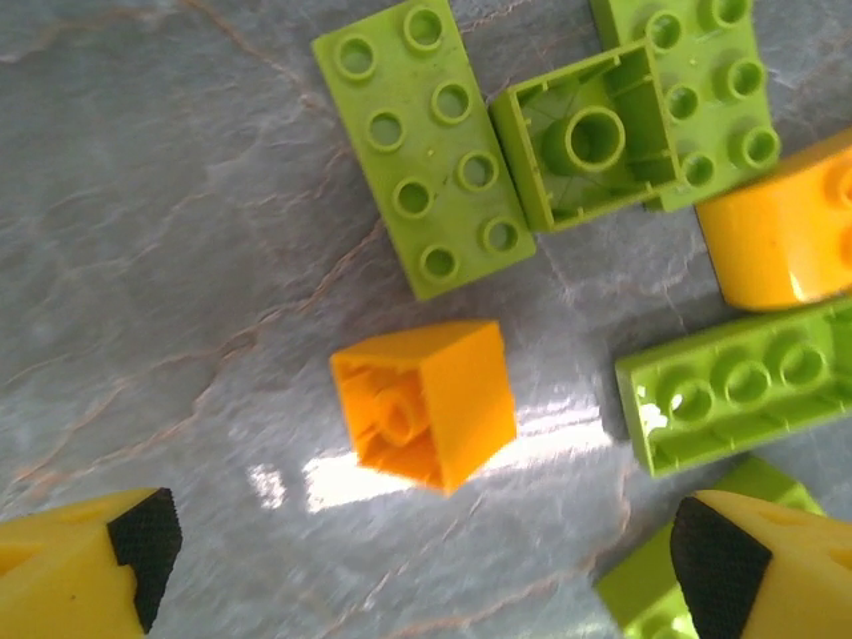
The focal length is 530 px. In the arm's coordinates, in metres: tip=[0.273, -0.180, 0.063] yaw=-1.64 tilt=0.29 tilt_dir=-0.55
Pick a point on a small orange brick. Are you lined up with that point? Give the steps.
Small orange brick: at (426, 398)
Going straight down, the gripper lands at: (409, 445)
Offset right in the image ≈ 0.003 m
Offset up in the image ≈ 0.014 m
Image right, in the arm's axes = (cos(yaw), sin(yaw)) = (cos(-1.64), sin(-1.64)) = (-0.069, -0.998)
Image up, in the arm's axes = (-sin(yaw), cos(yaw)) = (0.998, -0.069)
Move = offset right × image right + offset up × image up = 0.003 × (-0.069, -0.998) + 0.014 × (0.998, -0.069) = (0.014, -0.004) m
New position = tip + move = (0.273, -0.180) + (0.014, -0.004) = (0.287, -0.184) m
Distance to move = √(0.014² + (-0.004)²) = 0.015 m
Lined up (within 0.02 m)? 0.015 < 0.02, so yes
